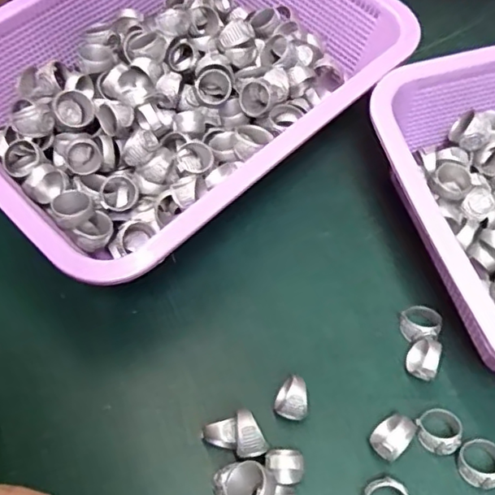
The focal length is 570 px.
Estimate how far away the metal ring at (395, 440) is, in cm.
33.5
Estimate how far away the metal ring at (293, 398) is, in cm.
34.5
